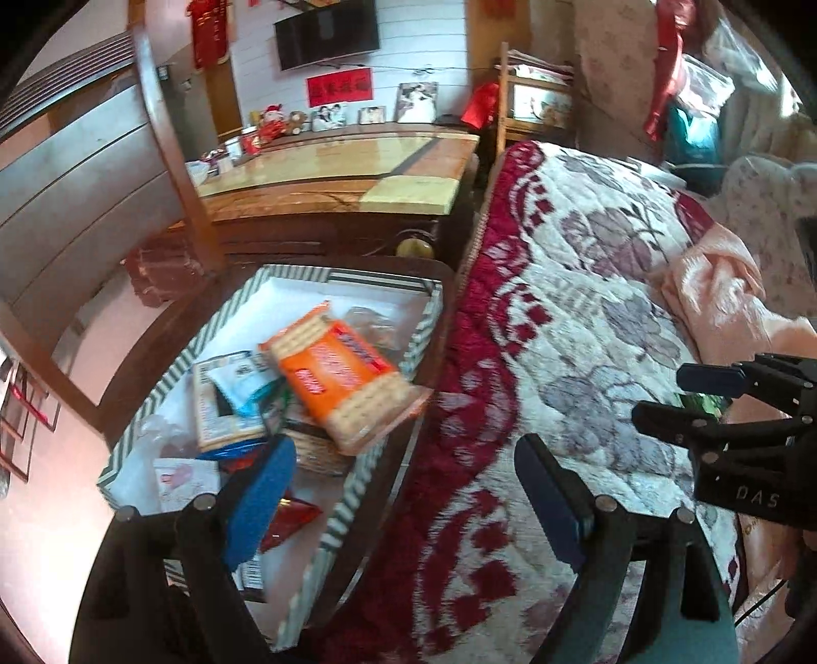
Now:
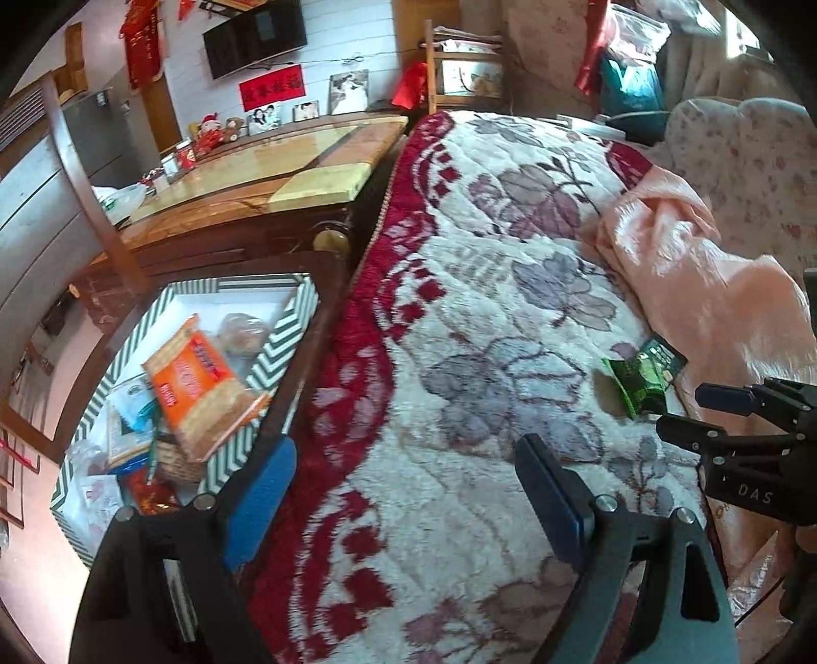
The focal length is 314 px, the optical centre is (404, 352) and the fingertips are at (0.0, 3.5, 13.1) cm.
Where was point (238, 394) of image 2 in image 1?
[407, 390]
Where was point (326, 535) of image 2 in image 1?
[455, 531]
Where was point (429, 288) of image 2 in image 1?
[538, 312]
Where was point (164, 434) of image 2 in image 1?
[295, 422]
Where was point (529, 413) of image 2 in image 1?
[626, 431]
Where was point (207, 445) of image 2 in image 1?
[366, 439]
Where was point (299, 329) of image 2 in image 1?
[430, 333]
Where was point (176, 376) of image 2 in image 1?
[318, 363]
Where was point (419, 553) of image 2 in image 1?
[543, 545]
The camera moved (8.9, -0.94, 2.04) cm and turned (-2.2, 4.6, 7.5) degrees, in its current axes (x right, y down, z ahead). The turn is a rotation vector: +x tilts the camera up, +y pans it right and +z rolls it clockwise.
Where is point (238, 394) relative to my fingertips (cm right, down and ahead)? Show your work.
In image 1: (407, 390)
Lens distortion: too large to triangulate
Estimated depth: about 16.9 cm
Right of the camera: about -10.0 cm
Down from the camera: about 2.5 cm
Offset = (right, down, depth) - fingertips = (-10.0, 2.5, 16.9) - (0.0, 3.5, 13.1) = (-10.0, -1.0, 3.8) cm
Between the fingers? no
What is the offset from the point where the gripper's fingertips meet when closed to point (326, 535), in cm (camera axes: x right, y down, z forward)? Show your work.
In image 1: (455, 531)
Lens distortion: too large to triangulate
Estimated depth: about 18.1 cm
Right of the camera: about -5.2 cm
Down from the camera: about 12.3 cm
Offset = (right, down, depth) - fingertips = (-5.2, 12.3, 18.1) - (0.0, 3.5, 13.1) = (-5.2, 8.8, 5.0) cm
Between the fingers? no
